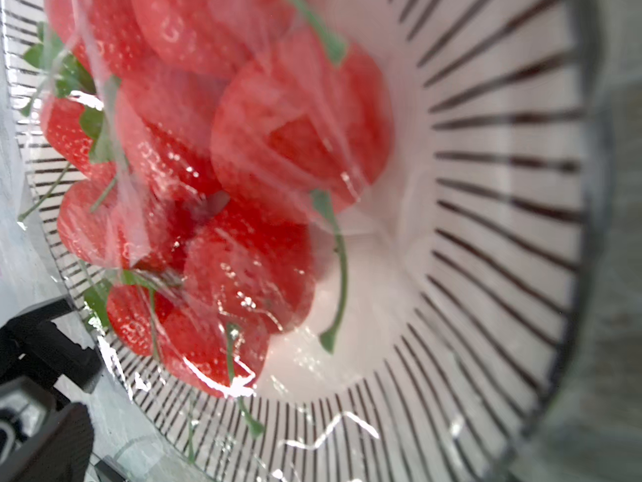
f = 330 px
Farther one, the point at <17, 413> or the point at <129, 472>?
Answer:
the point at <129, 472>
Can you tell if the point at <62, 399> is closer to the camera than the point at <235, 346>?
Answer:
no
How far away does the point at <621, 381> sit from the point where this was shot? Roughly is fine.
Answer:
9 centimeters
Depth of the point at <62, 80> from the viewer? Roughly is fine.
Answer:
10 centimeters
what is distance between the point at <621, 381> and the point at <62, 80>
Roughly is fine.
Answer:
17 centimeters
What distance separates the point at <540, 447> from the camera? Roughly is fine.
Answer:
10 centimeters
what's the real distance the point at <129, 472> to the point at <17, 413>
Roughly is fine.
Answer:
32 centimeters
